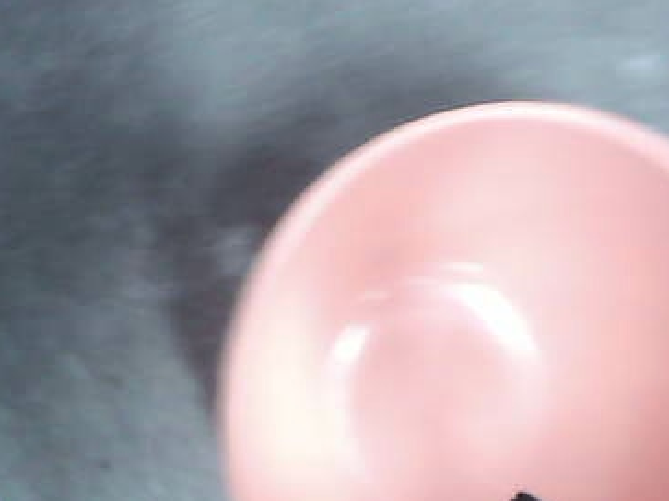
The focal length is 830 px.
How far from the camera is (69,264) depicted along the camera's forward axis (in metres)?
0.193

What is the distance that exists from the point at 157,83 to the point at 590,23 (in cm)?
11.9

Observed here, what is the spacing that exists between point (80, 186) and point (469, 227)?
0.301 ft

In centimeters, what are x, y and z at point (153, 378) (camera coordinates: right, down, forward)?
(-4.3, 3.0, 19.4)

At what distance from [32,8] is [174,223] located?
0.061 meters

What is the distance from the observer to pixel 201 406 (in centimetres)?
19.6

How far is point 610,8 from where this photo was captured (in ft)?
0.798

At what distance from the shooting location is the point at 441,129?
6.39 inches

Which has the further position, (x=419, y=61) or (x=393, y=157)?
(x=419, y=61)

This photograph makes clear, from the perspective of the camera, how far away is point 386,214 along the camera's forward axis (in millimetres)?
179

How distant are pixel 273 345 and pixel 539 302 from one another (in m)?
0.076

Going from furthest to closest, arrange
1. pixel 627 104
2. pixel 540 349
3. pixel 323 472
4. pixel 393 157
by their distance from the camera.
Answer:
pixel 627 104, pixel 540 349, pixel 323 472, pixel 393 157

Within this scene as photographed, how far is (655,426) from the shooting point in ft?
0.642

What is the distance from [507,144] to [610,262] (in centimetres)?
4.2

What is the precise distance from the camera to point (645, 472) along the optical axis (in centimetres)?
19.4

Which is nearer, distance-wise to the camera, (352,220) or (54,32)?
(352,220)

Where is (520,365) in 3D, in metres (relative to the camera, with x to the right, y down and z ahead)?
(0.046, 0.029, 0.211)

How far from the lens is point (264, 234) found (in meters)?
0.207

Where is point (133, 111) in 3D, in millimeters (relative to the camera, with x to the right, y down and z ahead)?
(-49, -34, 203)

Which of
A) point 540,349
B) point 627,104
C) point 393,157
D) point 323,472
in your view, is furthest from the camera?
point 627,104

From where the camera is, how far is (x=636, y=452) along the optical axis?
0.197m

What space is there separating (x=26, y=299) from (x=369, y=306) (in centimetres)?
8.1

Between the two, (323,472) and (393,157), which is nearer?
(393,157)
